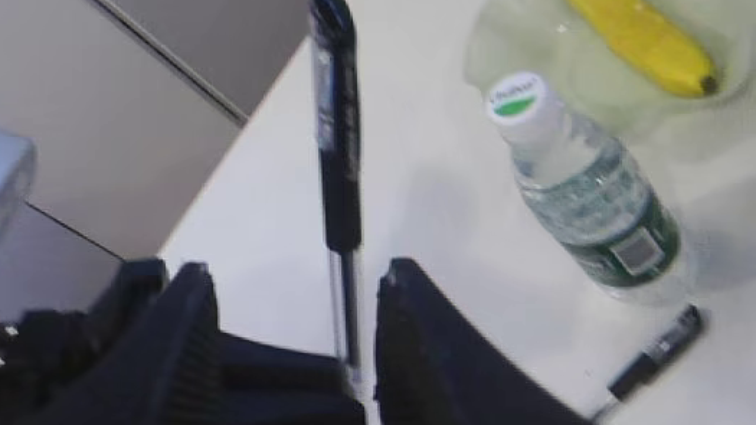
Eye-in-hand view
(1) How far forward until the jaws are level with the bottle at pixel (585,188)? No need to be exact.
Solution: 22cm
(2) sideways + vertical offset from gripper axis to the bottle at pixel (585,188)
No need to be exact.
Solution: Right 16cm; down 10cm
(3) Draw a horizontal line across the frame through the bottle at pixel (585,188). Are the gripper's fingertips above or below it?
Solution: Below
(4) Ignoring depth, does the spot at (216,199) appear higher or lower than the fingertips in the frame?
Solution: Higher
